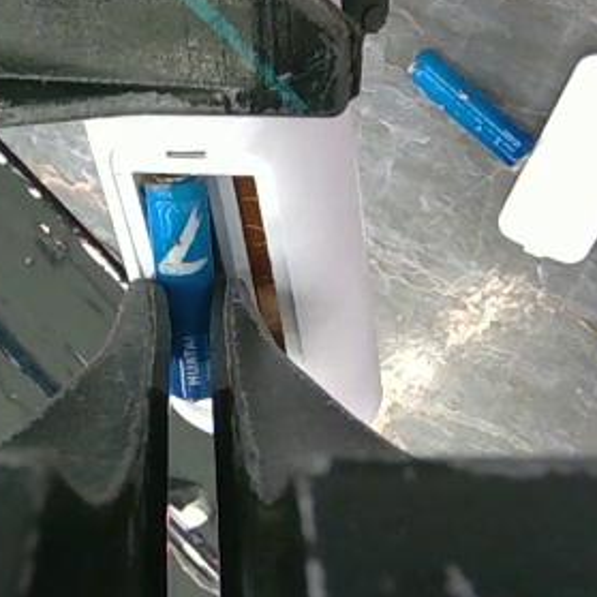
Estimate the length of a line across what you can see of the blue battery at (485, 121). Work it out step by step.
Actual span ≈ 4.2 cm
Opposite edges: (415, 60), (525, 156)
Span in pixels = √((525 − 415)² + (156 − 60)²) = 146 px
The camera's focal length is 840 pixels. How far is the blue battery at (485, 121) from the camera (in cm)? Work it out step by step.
Depth = focal length × actual span ÷ span in pixels = 840 × 4.2 ÷ 146 = 24.2 cm
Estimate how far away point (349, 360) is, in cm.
15.1
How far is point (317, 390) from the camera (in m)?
0.10
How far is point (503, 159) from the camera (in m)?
0.24
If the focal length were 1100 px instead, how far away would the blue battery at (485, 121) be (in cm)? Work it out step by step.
Depth = focal length × actual span ÷ span in pixels = 1100 × 4.2 ÷ 146 = 31.6 cm
